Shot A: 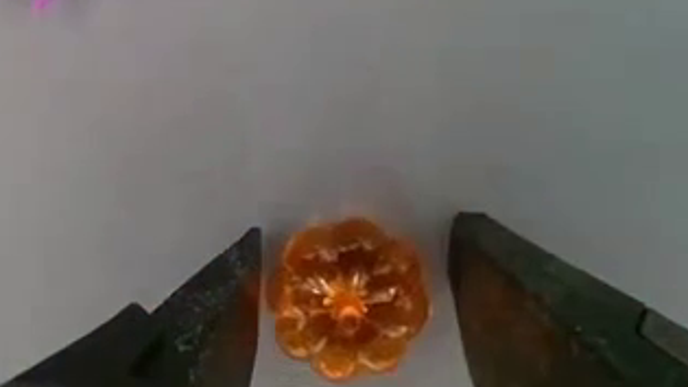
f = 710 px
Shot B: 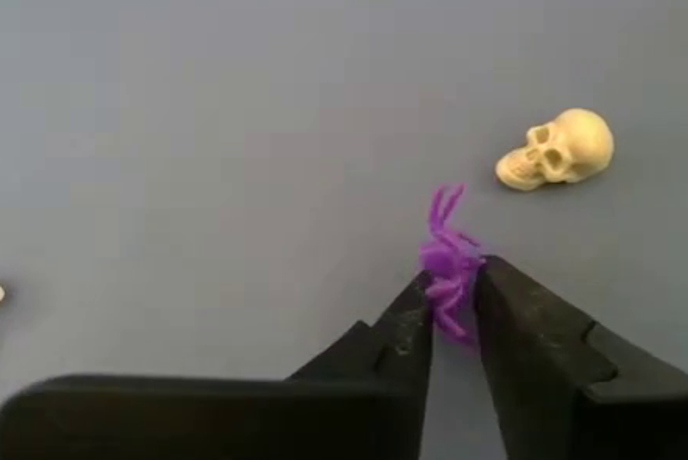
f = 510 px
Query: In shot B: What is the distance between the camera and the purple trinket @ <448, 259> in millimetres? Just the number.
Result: 96
